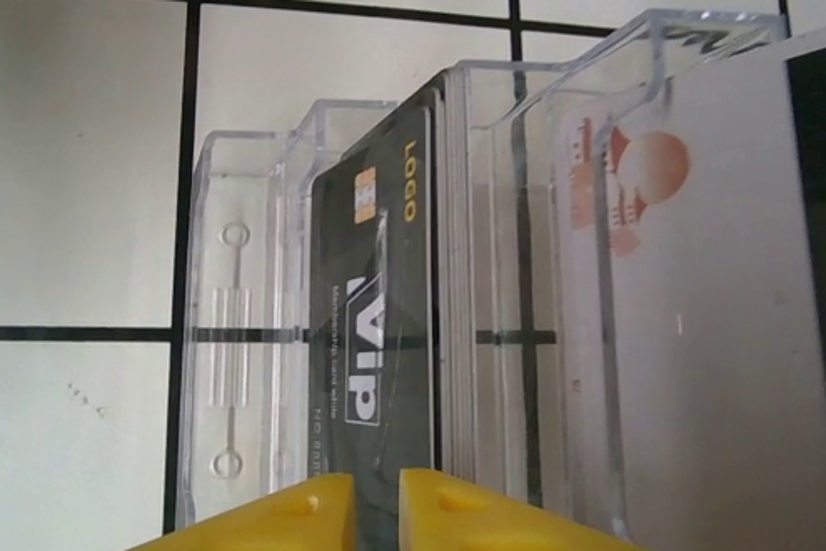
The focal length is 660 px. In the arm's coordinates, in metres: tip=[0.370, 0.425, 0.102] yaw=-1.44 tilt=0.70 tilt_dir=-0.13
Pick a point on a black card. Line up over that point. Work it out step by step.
Black card: at (374, 291)
Where the gripper would land: (337, 479)
Gap right in the picture ≈ 0.006 m
Gap up in the picture ≈ 0.036 m
Picture right, in the arm's axes = (cos(yaw), sin(yaw)) = (cos(-1.44), sin(-1.44)) = (0.130, -0.991)
Picture up, in the arm's axes = (-sin(yaw), cos(yaw)) = (0.991, 0.130)
Move = gap right × picture right + gap up × picture up = 0.006 × (0.130, -0.991) + 0.036 × (0.991, 0.130) = (0.036, -0.001) m
New position = tip + move = (0.370, 0.425) + (0.036, -0.001) = (0.406, 0.424) m
Distance to move = √(0.036² + (-0.001)²) = 0.036 m
Lined up before the move (within 0.02 m)? 0.036 ≥ 0.02, so no
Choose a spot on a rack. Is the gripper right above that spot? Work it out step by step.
Rack: at (232, 359)
Where the gripper would land: (337, 479)
Gap right in the picture ≈ -0.022 m
Gap up in the picture ≈ 0.027 m
Picture right, in the arm's axes = (cos(yaw), sin(yaw)) = (cos(-1.44), sin(-1.44)) = (0.130, -0.991)
Picture up, in the arm's axes = (-sin(yaw), cos(yaw)) = (0.991, 0.130)
Move = gap right × picture right + gap up × picture up = -0.022 × (0.130, -0.991) + 0.027 × (0.991, 0.130) = (0.024, 0.025) m
New position = tip + move = (0.370, 0.425) + (0.024, 0.025) = (0.394, 0.450) m
Distance to move = √(0.024² + 0.025²) = 0.035 m
Lined up (within 0.02 m)? 0.035 ≥ 0.02, so no
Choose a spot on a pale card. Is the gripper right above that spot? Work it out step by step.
Pale card: at (698, 341)
Where the gripper would land: (337, 479)
Gap right in the picture ≈ 0.050 m
Gap up in the picture ≈ 0.023 m
Picture right, in the arm's axes = (cos(yaw), sin(yaw)) = (cos(-1.44), sin(-1.44)) = (0.130, -0.991)
Picture up, in the arm's axes = (-sin(yaw), cos(yaw)) = (0.991, 0.130)
Move = gap right × picture right + gap up × picture up = 0.050 × (0.130, -0.991) + 0.023 × (0.991, 0.130) = (0.029, -0.047) m
New position = tip + move = (0.370, 0.425) + (0.029, -0.047) = (0.399, 0.378) m
Distance to move = √(0.029² + (-0.047)²) = 0.055 m
Lined up (within 0.02 m)? 0.055 ≥ 0.02, so no
